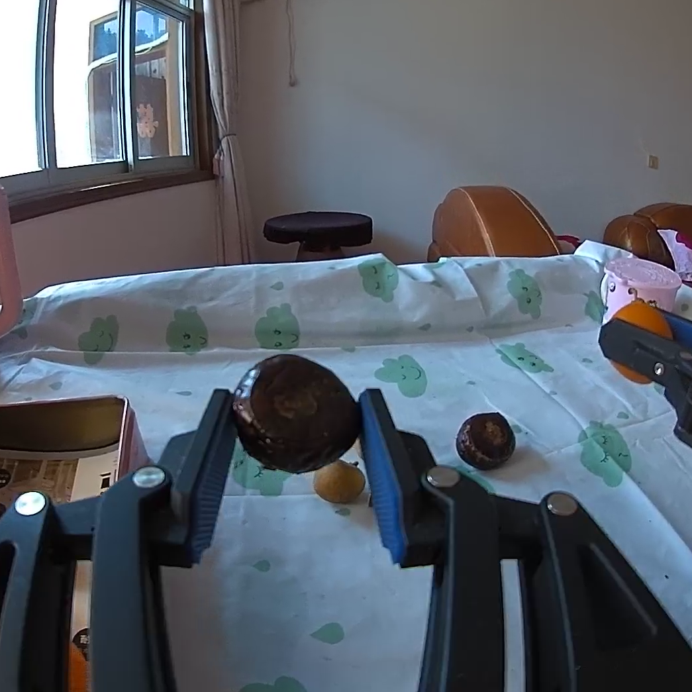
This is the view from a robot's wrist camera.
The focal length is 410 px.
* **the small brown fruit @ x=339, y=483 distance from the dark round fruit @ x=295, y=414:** 119 mm
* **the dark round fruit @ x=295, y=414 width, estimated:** 33 mm
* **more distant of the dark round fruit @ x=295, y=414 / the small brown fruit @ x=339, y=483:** the small brown fruit
